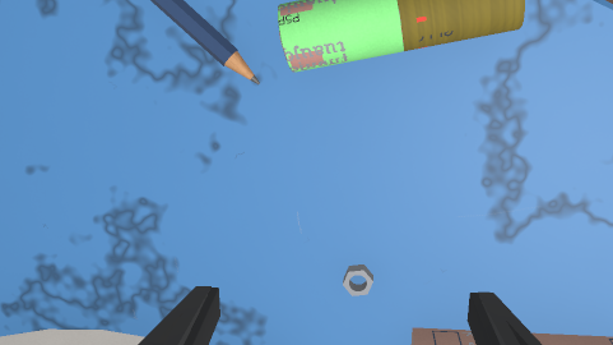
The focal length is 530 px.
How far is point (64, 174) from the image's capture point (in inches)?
7.74

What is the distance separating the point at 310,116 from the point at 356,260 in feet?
0.18

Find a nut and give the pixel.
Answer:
(358,288)

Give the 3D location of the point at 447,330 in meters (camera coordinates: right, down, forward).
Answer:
(0.052, 0.058, 0.194)

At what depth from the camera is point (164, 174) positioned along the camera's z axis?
192 millimetres

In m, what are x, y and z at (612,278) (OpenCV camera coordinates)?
(0.109, 0.037, 0.183)

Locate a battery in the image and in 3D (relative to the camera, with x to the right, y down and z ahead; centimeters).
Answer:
(402, 14), at (2.7, -4.5, 14.7)

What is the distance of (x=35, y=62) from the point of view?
0.610 ft

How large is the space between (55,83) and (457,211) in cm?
14.7

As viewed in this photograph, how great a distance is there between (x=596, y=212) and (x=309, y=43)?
4.51 inches

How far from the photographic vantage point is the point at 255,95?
0.18 m

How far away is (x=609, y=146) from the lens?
0.558ft

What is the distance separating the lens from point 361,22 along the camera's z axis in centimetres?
14.9

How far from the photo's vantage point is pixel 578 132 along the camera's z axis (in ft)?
0.56

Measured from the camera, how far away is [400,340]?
7.86 inches
